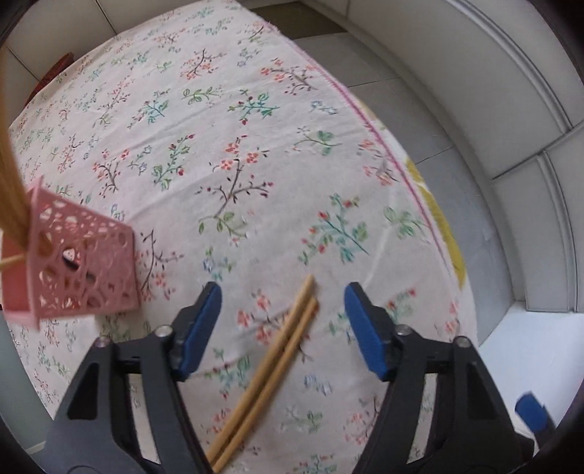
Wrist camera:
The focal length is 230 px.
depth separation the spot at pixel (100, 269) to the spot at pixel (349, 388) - 2.1 centimeters
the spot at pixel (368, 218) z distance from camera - 14.7 centimeters
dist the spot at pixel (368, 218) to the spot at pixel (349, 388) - 12.4 centimeters
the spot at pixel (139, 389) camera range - 12.8 centimeters
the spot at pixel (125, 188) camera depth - 16.1 centimeters
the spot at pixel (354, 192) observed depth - 15.1 centimeters
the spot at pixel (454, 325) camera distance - 12.6 centimeters
